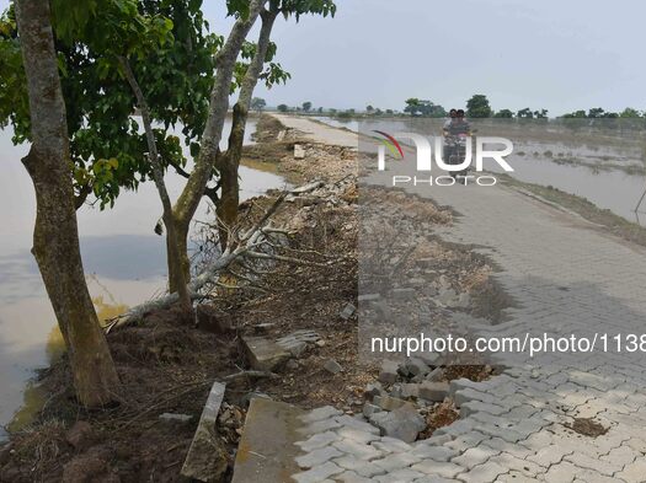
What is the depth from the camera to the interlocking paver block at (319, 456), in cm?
348.8
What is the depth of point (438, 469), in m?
3.400
